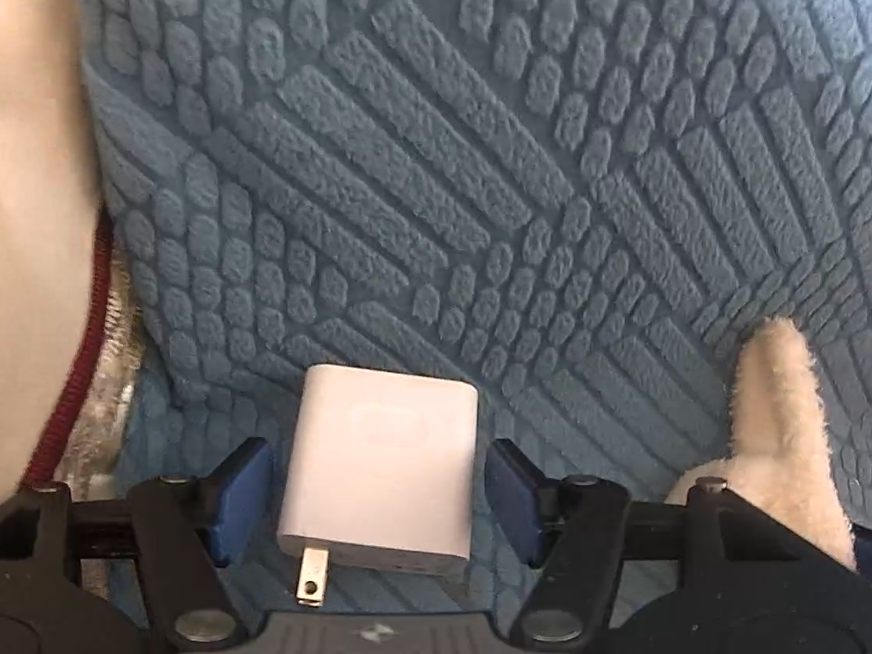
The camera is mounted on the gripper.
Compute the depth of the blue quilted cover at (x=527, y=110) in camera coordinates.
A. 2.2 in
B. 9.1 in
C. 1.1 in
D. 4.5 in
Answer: D
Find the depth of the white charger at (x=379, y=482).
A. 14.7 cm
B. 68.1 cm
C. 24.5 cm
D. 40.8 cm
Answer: A
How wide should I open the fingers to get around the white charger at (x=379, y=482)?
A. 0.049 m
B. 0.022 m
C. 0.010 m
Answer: A
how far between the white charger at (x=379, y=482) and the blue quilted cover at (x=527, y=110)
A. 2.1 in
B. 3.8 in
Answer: B
